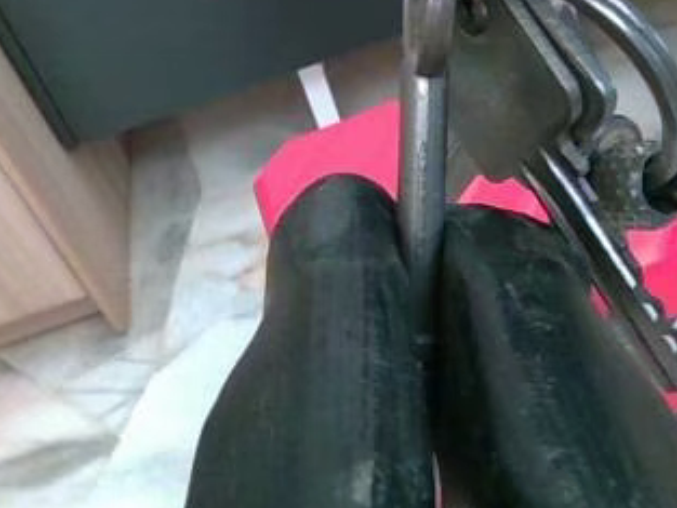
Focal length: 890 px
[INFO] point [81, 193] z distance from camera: 122.8 cm
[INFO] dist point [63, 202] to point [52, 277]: 10.0 cm
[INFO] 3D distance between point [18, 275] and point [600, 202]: 113.0 cm
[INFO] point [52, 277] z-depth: 115.6 cm
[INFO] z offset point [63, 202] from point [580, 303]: 108.2 cm
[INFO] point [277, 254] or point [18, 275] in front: point [277, 254]
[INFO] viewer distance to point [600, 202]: 10.3 cm
